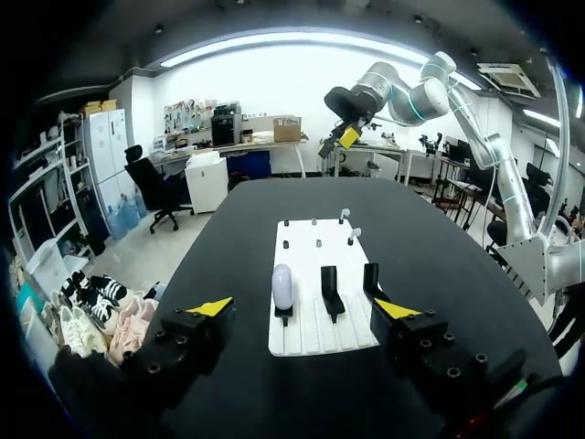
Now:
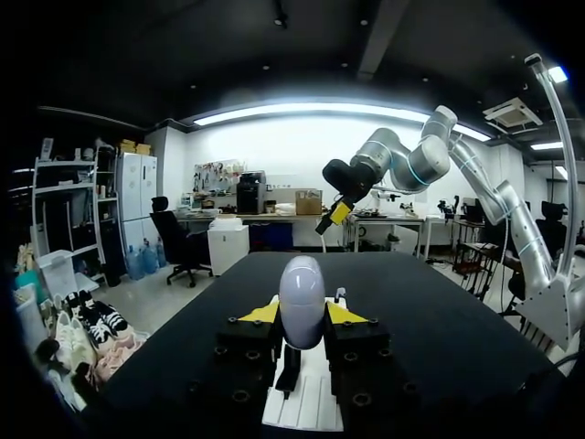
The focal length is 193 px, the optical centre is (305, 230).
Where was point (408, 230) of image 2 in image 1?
[387, 159]
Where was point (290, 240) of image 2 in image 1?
[268, 168]
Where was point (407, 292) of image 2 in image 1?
[403, 217]
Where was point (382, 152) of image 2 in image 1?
[384, 84]
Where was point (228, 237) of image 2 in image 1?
[206, 172]
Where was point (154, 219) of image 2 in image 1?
[130, 171]
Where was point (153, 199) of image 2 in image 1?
[126, 151]
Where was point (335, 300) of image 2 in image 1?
[340, 221]
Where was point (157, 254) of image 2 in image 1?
[136, 206]
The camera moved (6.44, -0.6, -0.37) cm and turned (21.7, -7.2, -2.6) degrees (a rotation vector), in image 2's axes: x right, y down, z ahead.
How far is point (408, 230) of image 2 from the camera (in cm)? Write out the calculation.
In image 1: (387, 159)
Lens distortion: too large to triangulate
Estimated depth ≈ 298.3 cm
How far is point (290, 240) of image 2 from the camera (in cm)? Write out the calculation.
In image 1: (268, 168)
Lens distortion: small
With the camera's turn undone = (268, 168) rotated by (-21.7, 7.2, 2.6) degrees = (295, 243)
Shift in x = 295 − 290 = 5 px, too small to triangulate
Estimated depth ≈ 312.5 cm
